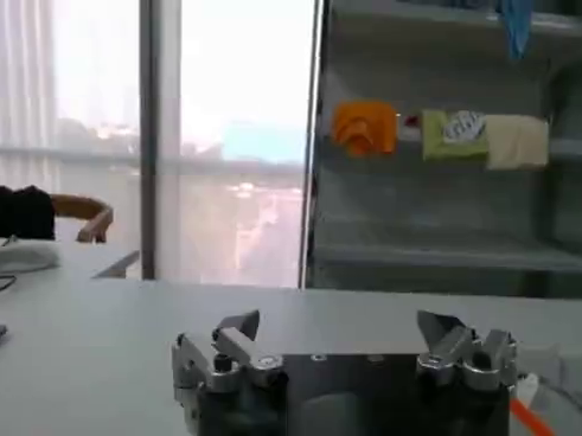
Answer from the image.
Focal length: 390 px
Q: Which sits further from the lens, point (x=51, y=76) or point (x=364, y=243)?
A: My answer is point (x=51, y=76).
Q: closest to cam between point (x=451, y=286) and point (x=395, y=252)?
A: Looks like point (x=395, y=252).
Q: How far apart are point (x=70, y=89) and point (x=199, y=173) in real space, point to point, in m?
A: roughly 0.65 m
Q: Identify the one closer to the camera: point (x=152, y=406) or point (x=199, y=173).
A: Pretty sure it's point (x=152, y=406).
Q: What is the Euclidean distance between point (x=51, y=76) and point (x=395, y=252), in m?
A: Around 1.60 m, point to point.
